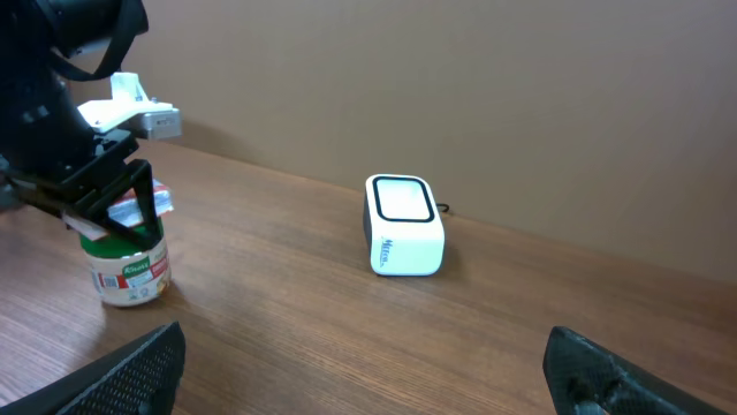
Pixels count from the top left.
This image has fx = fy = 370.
- How far into the scene is point (390, 39), counting from the camera? Give it in cm.
- It's 57.3 cm away.
- How far into the scene is point (350, 246), counting from the camera? Give it in cm.
- It's 50.9 cm away.
- How far into the scene is point (567, 163), counting from the camera? Give it in cm.
- It's 54.3 cm away.
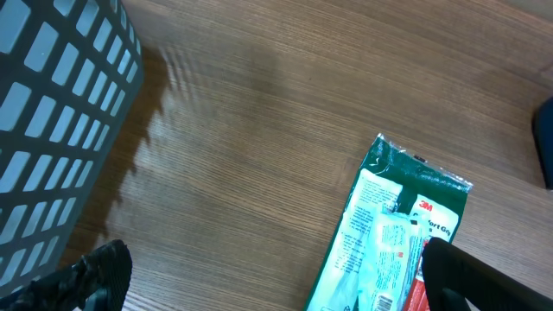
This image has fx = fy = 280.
- How far into the scene is point (375, 175), counting from the camera? Give it in cm.
- It's 32.5 cm away.
- How far into the scene is point (264, 200), counting from the camera? Give it in cm.
- It's 31.9 cm away.
- How far into the scene is point (155, 183), counting from the camera? Give it in cm.
- It's 31.0 cm away.
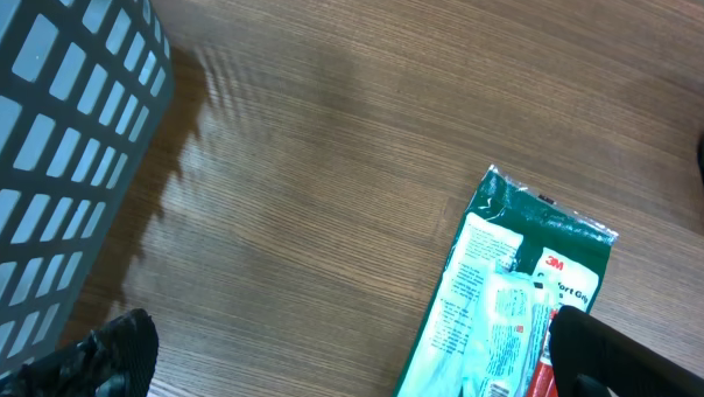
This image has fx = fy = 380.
- How far into the scene is point (219, 241), counting from the camera? Give it in cm.
- It's 31.2 cm away.
- How far into the scene is point (500, 378), counting from the camera? Give it in cm.
- It's 28.3 cm away.
- How far into the scene is point (248, 286), counting from the camera? Give it in cm.
- It's 31.0 cm away.
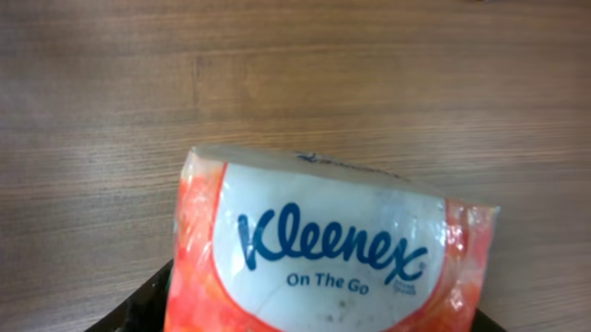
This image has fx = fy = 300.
- How far into the scene is point (541, 187), counting from the camera? Give it in cm.
- It's 28.7 cm away.
- How far into the scene is point (156, 157), counting from the camera? Give it in cm.
- It's 22.2 cm away.
- How far into the scene is point (578, 90), counting from the camera? Give it in cm.
- It's 29.5 cm away.
